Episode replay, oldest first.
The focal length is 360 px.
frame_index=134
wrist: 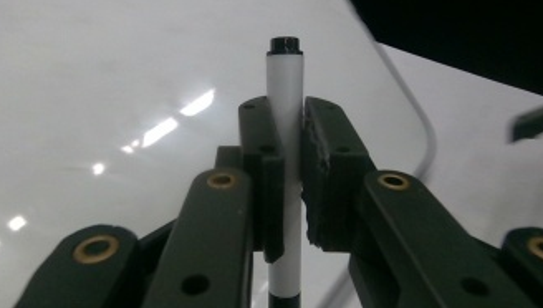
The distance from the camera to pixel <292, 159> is 4.3 in.
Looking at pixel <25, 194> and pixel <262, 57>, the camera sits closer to pixel <25, 194>.
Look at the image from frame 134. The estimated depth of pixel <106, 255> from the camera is 2.4 in.
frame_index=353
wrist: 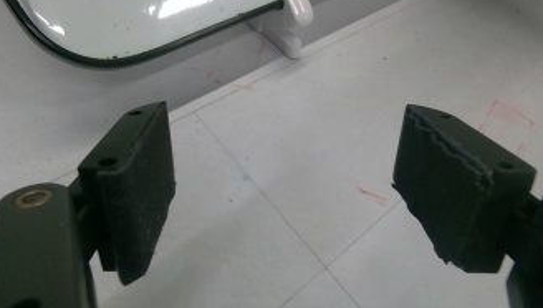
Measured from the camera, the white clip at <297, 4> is 6.9 in away.
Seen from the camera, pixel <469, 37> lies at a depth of 9.5 in.
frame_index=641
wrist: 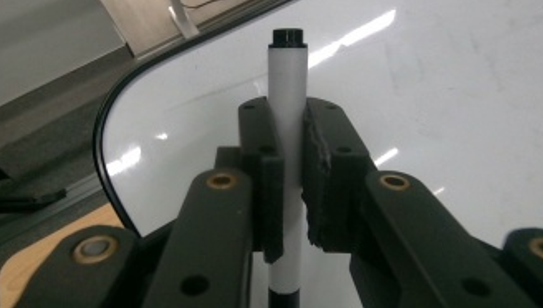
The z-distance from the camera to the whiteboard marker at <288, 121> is 4.0 in.
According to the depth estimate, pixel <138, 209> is 4.7 in from the camera.
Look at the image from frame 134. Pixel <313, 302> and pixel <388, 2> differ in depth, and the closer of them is pixel <313, 302>.
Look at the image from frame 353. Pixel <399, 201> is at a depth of 6.3 in.
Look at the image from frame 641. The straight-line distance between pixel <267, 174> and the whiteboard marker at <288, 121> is 1.0 in.
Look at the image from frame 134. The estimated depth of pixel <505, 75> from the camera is 27.2 in.
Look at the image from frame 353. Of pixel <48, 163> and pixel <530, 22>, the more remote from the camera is pixel <530, 22>.
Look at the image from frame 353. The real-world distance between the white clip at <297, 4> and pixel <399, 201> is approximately 4.1 in.
